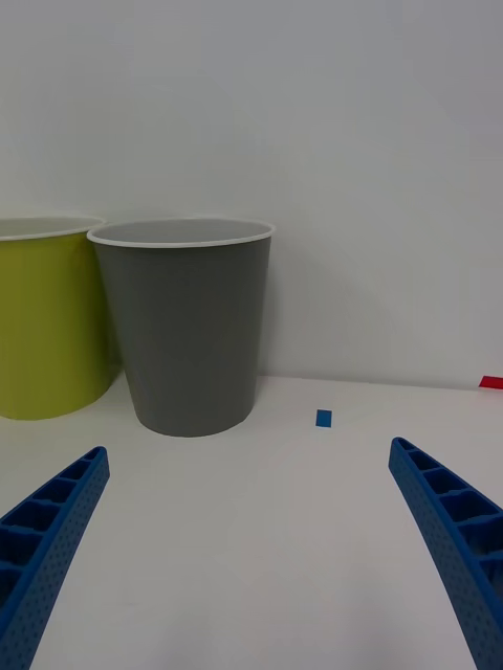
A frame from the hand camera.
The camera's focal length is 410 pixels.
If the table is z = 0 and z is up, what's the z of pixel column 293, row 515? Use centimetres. 0.0 cm.
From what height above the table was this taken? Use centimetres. 29.5 cm.
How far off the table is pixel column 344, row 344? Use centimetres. 5.5 cm.
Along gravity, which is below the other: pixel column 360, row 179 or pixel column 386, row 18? Pixel column 360, row 179.
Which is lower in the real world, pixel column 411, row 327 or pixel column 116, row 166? Pixel column 411, row 327.
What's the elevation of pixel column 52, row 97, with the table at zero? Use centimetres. 38.0 cm.
